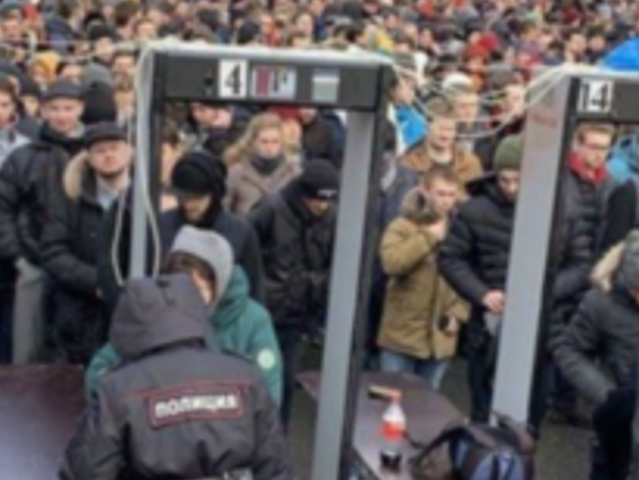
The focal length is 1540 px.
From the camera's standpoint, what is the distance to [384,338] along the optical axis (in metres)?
8.33

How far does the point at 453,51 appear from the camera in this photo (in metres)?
18.2

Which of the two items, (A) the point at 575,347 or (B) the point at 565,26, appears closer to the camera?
(A) the point at 575,347

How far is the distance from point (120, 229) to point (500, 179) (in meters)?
2.31

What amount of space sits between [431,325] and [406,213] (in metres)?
0.67

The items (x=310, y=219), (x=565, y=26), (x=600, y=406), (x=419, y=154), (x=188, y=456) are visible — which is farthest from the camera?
(x=565, y=26)

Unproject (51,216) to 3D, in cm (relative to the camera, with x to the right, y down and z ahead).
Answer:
(-136, -12, 779)

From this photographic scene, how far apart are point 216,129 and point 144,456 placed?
6.83 meters

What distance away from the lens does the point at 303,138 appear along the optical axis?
11.0 metres

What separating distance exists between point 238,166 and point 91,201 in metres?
1.95

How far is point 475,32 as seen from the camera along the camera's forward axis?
68.5 ft

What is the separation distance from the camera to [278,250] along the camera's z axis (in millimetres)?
8085

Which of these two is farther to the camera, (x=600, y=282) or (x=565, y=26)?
(x=565, y=26)

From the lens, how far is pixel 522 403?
685cm

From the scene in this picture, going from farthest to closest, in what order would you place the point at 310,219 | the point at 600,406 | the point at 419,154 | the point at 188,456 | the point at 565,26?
1. the point at 565,26
2. the point at 419,154
3. the point at 310,219
4. the point at 600,406
5. the point at 188,456

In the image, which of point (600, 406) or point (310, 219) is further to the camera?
point (310, 219)

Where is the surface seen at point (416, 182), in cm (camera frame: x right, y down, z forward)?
(58, -35, 930)

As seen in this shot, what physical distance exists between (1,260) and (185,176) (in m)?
2.04

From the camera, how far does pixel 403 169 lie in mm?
9579

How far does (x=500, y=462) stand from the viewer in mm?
6022

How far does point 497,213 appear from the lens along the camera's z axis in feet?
25.6

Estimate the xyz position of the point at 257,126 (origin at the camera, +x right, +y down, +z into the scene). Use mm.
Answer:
(-378, -687, 9365)

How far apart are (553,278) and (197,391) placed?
8.34 ft
